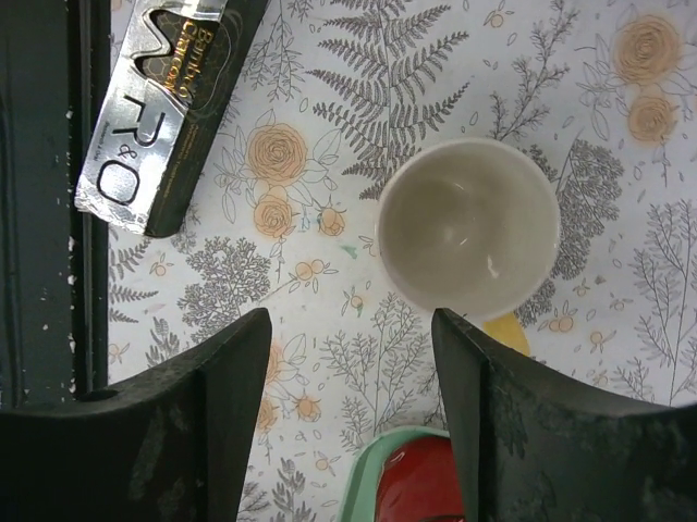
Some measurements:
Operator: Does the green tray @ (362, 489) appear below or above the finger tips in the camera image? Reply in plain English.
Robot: In the camera image, the green tray @ (362, 489) is below the finger tips.
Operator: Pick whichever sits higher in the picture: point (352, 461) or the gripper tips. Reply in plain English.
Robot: The gripper tips are higher in the picture.
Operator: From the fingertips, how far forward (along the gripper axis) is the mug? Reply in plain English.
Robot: Approx. 11.3 centimeters.
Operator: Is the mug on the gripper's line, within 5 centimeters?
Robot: no
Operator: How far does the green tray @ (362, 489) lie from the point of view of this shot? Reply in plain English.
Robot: Somewhere near 32.4 centimeters.
